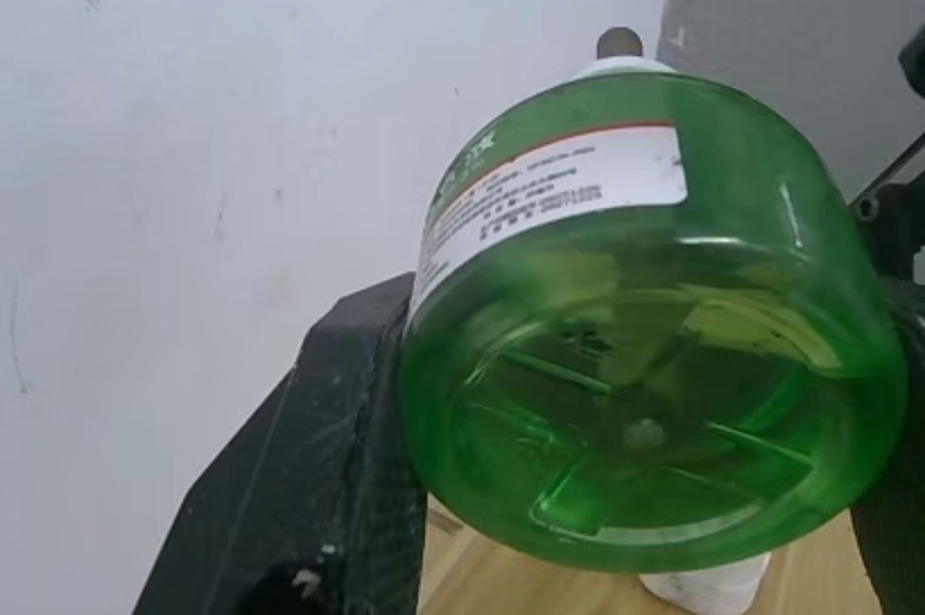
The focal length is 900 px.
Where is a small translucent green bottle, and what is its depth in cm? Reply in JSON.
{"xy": [652, 374], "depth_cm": 7.5}
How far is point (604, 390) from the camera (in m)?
0.08
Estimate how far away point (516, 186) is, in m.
0.07
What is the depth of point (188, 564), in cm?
6.1
